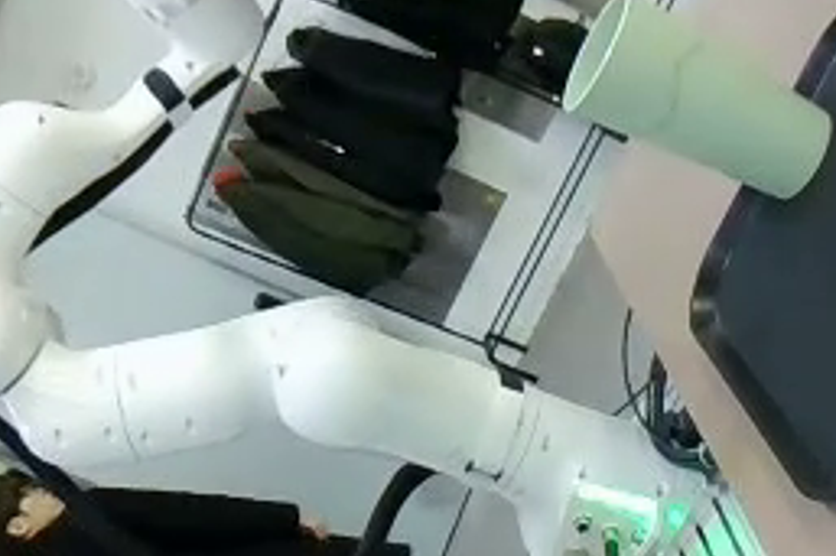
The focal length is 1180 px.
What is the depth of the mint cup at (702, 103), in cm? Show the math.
True size ≈ 7.2 cm
Edge pixels: (678, 153), (728, 51)
Size in the image = √((728 - 678)² + (153 - 51)²) = 114 px
Distance from the camera = focal length × true size / size in the image = 1180 × 7.2 / 114 = 74.5 cm
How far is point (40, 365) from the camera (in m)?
0.979
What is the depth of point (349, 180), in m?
4.116
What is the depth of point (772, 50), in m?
0.891
